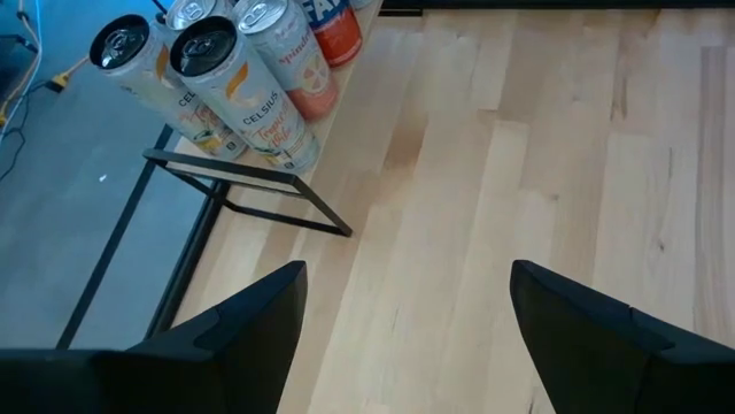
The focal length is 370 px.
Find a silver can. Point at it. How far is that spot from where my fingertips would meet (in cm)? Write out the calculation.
Where the fingertips would meet: at (405, 276), depth ≈ 11.0 cm
Silver can: at (218, 63), depth ≈ 25.5 cm
Ahead = object depth - fingertip depth = 25.5 - 11.0 = 14.5 cm
Right of the fingertips ≈ -11.5 cm
Down from the fingertips ≈ -12.1 cm
Total distance = √(ahead² + right² + down²) = √(14.5² + (-11.5)² + (-12.1)²) = 22.1 cm
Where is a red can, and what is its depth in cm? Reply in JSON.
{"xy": [335, 24], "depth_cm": 37.8}
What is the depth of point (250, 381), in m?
0.07
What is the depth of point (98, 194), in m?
1.89
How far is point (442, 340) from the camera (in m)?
0.43
